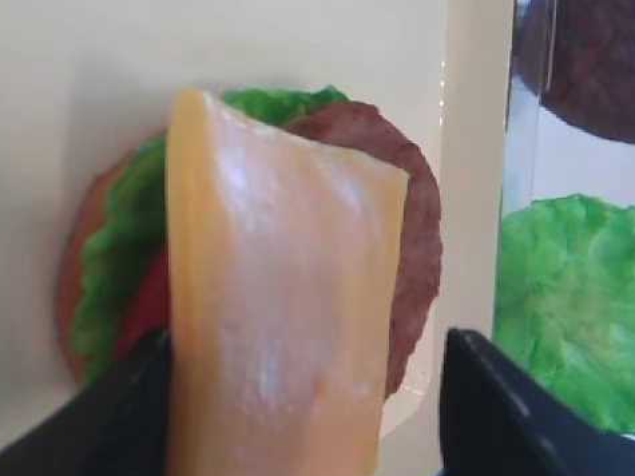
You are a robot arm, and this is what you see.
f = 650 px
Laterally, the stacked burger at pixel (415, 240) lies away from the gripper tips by 3cm right.
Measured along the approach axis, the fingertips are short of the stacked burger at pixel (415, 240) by 7cm.
